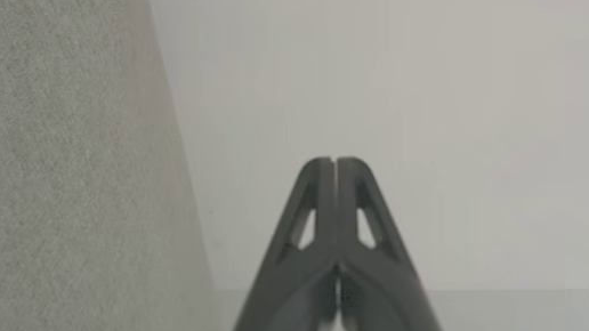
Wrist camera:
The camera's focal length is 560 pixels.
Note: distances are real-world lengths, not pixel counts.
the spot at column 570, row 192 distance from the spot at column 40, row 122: 624 millimetres.
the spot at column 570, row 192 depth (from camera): 671 millimetres.
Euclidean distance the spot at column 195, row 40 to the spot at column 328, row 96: 161 millimetres.
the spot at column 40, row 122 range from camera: 232 millimetres.
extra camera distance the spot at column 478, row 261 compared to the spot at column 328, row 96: 128 millimetres.
